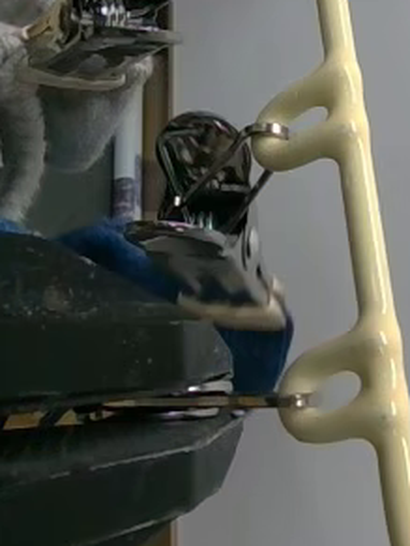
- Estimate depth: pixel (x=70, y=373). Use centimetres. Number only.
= 6.7
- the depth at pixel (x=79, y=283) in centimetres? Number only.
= 7.1
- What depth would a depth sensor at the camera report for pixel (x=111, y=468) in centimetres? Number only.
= 6.9
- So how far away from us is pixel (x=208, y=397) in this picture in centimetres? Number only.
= 9.4
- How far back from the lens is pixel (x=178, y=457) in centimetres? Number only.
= 7.7
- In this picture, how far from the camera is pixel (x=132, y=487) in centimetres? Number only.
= 7.2
